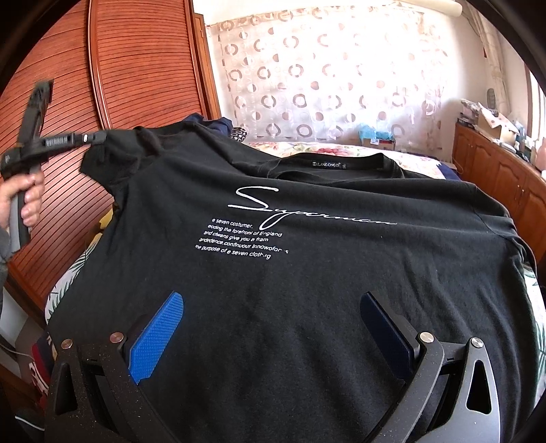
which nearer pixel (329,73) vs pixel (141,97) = pixel (141,97)
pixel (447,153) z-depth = 1.5 m
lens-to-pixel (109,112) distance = 0.6 m
